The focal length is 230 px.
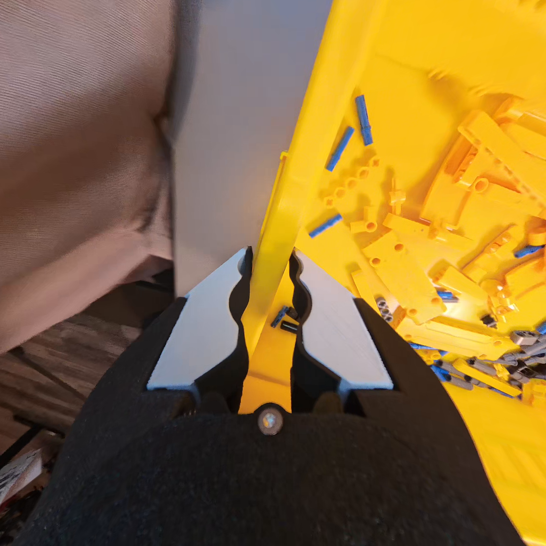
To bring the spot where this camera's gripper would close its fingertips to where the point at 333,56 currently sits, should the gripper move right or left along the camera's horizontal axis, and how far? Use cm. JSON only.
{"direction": "right", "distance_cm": 2.3}

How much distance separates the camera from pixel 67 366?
1.739 metres

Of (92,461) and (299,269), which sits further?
(299,269)

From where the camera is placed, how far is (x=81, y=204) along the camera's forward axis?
15.0 cm

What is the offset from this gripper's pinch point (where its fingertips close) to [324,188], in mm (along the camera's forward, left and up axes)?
(15, -37, 48)

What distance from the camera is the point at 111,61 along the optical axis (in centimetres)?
11.9

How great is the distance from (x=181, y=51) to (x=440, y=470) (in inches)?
9.42

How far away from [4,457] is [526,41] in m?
3.615

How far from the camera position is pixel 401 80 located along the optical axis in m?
0.136

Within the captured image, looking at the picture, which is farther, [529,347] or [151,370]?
[529,347]

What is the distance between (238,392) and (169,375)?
128 millimetres

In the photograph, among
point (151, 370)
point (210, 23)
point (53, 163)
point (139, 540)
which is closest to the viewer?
point (139, 540)

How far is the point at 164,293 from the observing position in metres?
0.330

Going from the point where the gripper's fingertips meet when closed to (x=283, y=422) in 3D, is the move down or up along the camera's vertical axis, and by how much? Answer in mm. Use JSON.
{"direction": "down", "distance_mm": 48}

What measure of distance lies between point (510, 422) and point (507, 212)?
0.188 metres

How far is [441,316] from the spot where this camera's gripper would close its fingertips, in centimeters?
16.2

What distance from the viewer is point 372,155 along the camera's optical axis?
155 millimetres

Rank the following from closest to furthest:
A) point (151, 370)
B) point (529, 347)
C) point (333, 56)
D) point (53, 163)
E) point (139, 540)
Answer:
point (139, 540), point (151, 370), point (333, 56), point (53, 163), point (529, 347)

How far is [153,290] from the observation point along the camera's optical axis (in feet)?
1.099

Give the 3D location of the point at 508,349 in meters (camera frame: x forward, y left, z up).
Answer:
(0.201, -0.207, -0.068)

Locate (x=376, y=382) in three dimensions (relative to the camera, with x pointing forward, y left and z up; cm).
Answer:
(6.4, -2.9, -3.0)

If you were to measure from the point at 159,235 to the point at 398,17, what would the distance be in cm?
22.1

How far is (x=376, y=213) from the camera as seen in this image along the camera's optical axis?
0.563 ft

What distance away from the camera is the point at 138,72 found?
133mm

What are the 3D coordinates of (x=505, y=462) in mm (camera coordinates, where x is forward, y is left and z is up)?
(176, -178, -145)

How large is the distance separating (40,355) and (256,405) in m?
2.395
